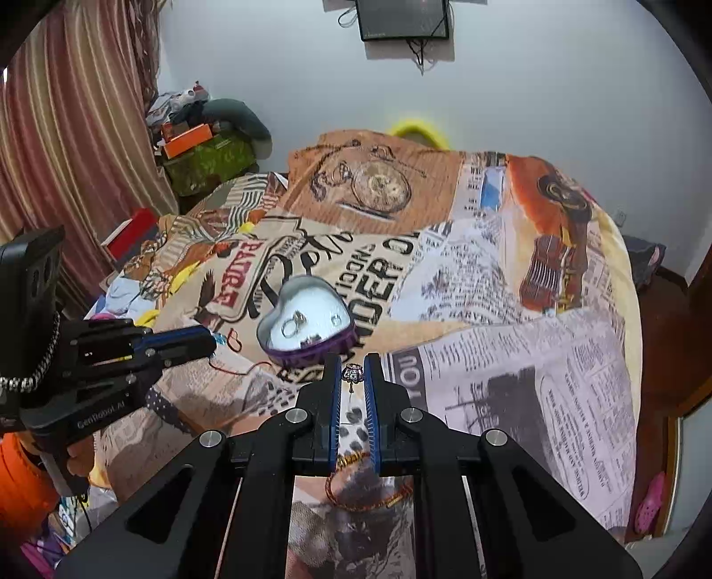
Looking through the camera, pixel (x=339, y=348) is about 10.8 inches away.
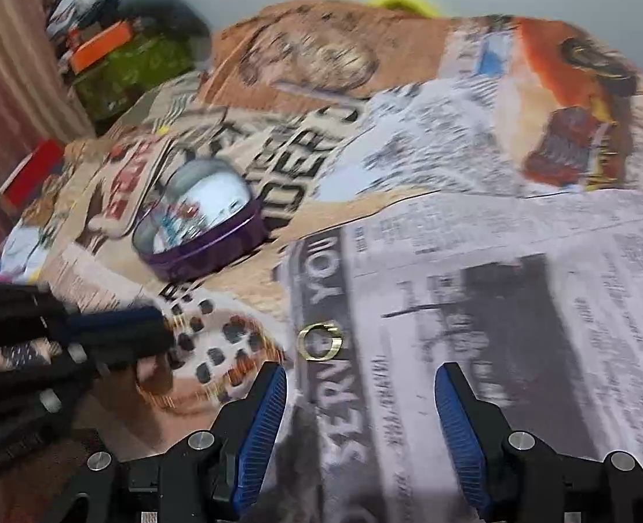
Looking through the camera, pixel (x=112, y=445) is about 5.2 inches away.
